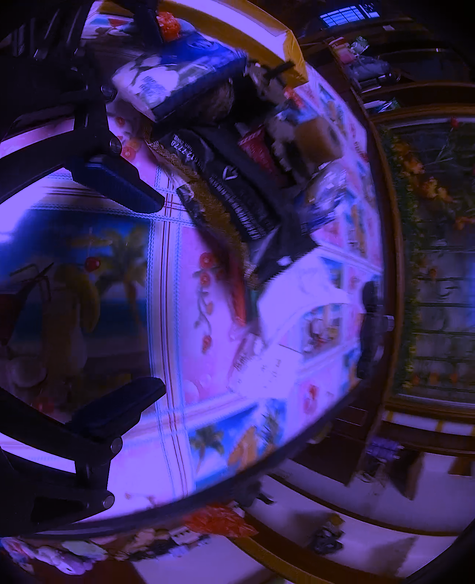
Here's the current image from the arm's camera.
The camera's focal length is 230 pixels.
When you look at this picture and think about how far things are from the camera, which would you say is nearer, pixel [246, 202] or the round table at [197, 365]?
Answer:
Pixel [246, 202].
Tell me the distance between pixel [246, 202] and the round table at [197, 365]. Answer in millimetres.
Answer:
114mm.
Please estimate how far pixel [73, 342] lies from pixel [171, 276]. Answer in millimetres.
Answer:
74mm.
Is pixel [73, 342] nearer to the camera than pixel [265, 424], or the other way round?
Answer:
Pixel [73, 342].
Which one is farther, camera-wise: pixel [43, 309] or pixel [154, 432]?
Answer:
Pixel [154, 432].
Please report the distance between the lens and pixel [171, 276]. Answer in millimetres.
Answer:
143mm.
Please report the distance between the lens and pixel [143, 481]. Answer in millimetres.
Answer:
121mm.
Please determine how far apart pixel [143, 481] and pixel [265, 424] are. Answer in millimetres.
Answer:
134mm.
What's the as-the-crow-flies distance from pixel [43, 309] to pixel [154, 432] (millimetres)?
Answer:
108mm.
